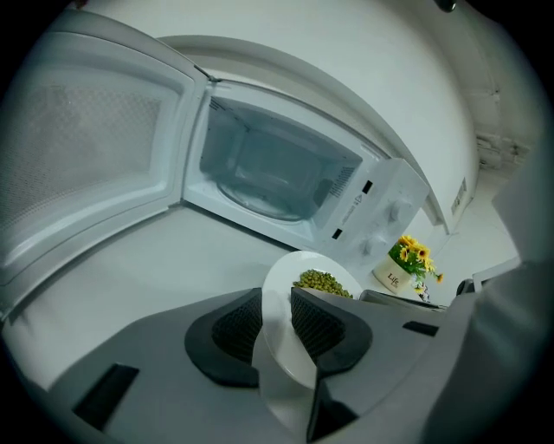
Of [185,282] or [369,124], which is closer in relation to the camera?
[185,282]

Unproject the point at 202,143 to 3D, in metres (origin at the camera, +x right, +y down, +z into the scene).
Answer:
(-0.143, -0.154, 0.207)

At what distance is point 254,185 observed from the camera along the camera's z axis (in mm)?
424

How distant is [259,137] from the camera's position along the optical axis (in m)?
0.40

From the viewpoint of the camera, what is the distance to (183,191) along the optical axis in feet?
0.76

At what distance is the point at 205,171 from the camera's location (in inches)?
11.04

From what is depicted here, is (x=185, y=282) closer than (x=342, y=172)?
Yes

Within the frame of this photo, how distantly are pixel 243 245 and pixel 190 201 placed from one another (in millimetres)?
146

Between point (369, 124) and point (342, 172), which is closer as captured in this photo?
point (369, 124)

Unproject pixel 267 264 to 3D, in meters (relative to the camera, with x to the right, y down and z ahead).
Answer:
(-0.016, 0.072, 0.225)

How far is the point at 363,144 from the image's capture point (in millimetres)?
170

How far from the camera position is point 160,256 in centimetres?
13.6

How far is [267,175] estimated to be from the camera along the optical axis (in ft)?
1.51

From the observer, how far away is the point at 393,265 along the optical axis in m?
0.30

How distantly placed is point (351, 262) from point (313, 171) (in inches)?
12.98

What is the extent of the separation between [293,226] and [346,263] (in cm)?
13.2

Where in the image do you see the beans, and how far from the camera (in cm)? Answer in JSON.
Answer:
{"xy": [322, 282], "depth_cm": 13.7}

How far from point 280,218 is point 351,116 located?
22.6 centimetres
